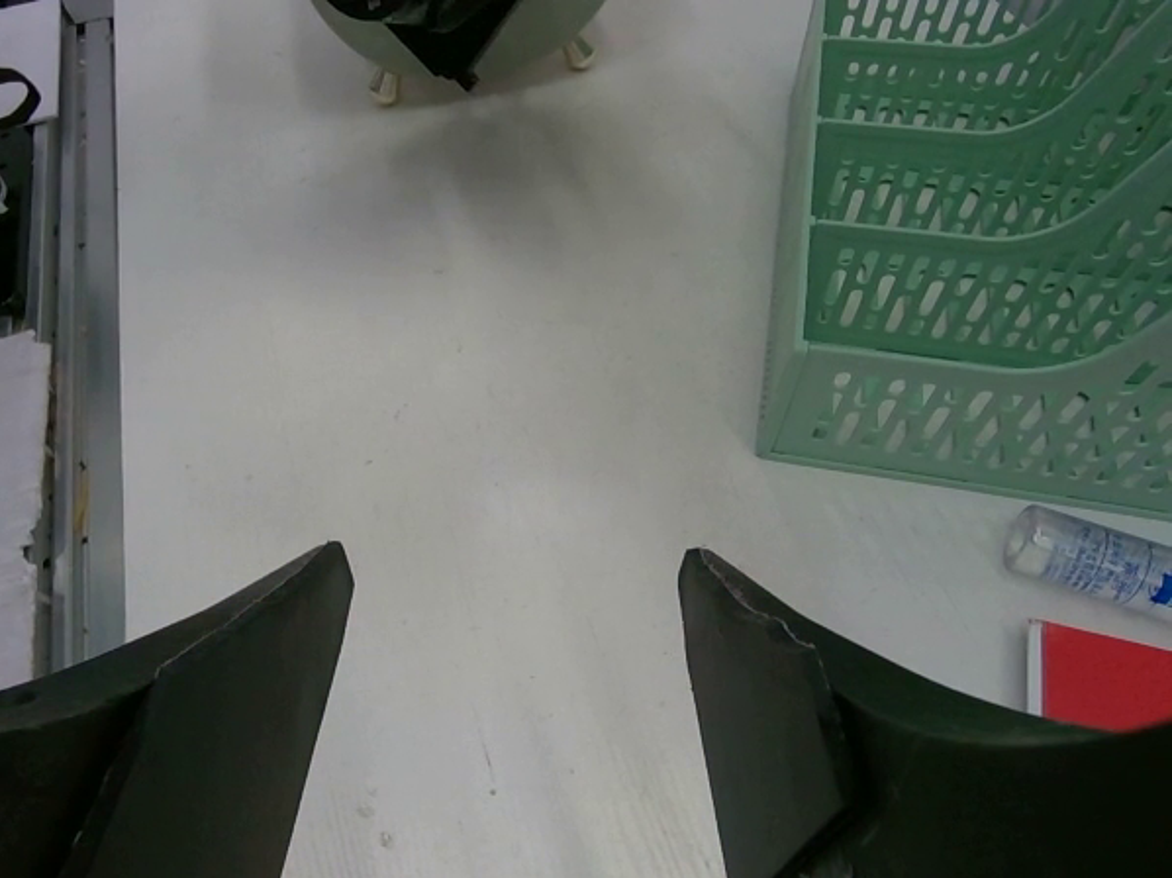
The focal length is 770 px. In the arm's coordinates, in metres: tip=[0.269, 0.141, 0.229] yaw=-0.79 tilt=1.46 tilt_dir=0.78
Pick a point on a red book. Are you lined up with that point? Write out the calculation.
Red book: at (1090, 681)
Going straight down, the gripper lands at: (543, 788)
Gap right in the picture ≈ 0.232 m
Gap up in the picture ≈ 0.036 m
Picture right, in the arm's axes = (cos(yaw), sin(yaw)) = (cos(-0.79), sin(-0.79)) = (0.704, -0.710)
Picture up, in the arm's axes = (-sin(yaw), cos(yaw)) = (0.710, 0.704)
Move = gap right × picture right + gap up × picture up = 0.232 × (0.704, -0.710) + 0.036 × (0.710, 0.704) = (0.189, -0.139) m
Goal = tip + move = (0.269, 0.141) + (0.189, -0.139) = (0.458, 0.002) m
Distance to move = √(0.189² + (-0.139)²) = 0.235 m
Lined up (within 0.02 m)? 0.235 ≥ 0.02, so no
